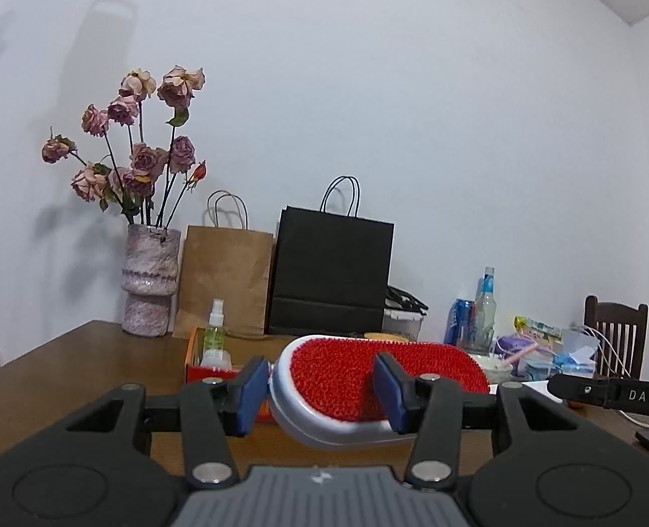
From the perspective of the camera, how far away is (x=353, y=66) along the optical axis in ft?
3.091

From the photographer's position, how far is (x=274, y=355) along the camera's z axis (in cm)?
66.7

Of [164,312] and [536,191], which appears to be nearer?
[164,312]

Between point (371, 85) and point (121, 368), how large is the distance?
91.0 centimetres

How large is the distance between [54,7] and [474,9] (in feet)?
4.647

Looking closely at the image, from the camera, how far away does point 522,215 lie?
105.8 centimetres

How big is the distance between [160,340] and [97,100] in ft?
2.165

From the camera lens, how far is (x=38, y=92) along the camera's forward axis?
75.9 cm

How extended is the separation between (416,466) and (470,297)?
1.050m

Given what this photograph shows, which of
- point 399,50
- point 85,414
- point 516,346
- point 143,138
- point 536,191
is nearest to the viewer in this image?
point 85,414

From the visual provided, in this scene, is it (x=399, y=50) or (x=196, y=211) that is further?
(x=399, y=50)

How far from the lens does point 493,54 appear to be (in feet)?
3.404

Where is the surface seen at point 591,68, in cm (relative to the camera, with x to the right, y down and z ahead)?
(115.3, -85.3, 115.2)

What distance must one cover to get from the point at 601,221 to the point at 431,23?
3.117 feet

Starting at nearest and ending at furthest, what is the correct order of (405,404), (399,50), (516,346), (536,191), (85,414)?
(85,414)
(405,404)
(516,346)
(399,50)
(536,191)

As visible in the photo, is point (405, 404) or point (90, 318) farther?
point (90, 318)

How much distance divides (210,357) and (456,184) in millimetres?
825

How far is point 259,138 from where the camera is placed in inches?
35.35

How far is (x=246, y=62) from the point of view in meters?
0.883

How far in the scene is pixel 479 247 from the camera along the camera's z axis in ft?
3.369

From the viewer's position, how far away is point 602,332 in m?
1.040

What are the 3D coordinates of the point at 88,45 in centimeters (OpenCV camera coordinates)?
(-67.8, -63.2, 78.5)

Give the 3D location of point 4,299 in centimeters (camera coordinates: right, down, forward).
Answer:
(-89.4, 9.4, 75.9)
